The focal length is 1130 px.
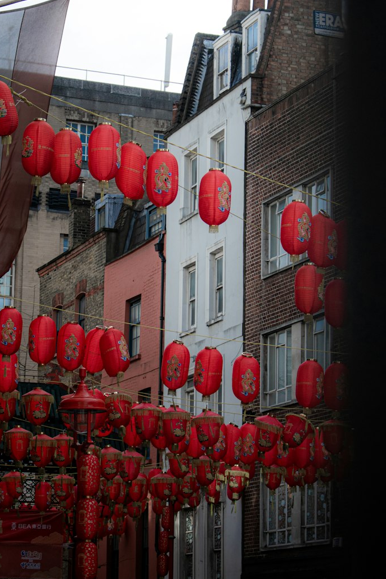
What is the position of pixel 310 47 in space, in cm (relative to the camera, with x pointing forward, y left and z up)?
(3254, -339, 699)

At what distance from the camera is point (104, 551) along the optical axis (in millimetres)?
39231

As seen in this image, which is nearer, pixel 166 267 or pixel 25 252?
pixel 166 267

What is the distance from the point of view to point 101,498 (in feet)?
91.0

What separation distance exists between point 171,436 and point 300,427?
2567mm

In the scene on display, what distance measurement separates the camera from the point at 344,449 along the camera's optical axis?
1389mm

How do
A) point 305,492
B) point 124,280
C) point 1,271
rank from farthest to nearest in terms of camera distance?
point 124,280, point 305,492, point 1,271

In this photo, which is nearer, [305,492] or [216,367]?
[216,367]

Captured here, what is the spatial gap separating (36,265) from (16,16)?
3789 centimetres

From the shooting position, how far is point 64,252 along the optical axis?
150 ft

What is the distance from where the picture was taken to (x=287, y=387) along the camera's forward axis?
28130mm

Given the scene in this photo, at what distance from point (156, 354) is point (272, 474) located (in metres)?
12.6

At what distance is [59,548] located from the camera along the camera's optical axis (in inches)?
961

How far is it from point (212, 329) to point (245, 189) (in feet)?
13.7

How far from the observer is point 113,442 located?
37222mm

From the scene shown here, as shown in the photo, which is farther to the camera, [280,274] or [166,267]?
[166,267]

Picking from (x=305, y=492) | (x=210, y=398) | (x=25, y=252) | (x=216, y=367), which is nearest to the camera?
(x=216, y=367)

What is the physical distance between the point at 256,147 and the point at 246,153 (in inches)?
21.7

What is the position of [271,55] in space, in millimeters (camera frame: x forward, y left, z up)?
(32452, -2263, 6740)

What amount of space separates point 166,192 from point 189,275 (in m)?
18.1

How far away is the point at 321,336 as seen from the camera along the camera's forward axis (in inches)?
1046

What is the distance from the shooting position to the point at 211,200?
1885 cm

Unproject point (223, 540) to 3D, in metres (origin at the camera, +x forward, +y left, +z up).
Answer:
(30.63, -0.80, -6.70)
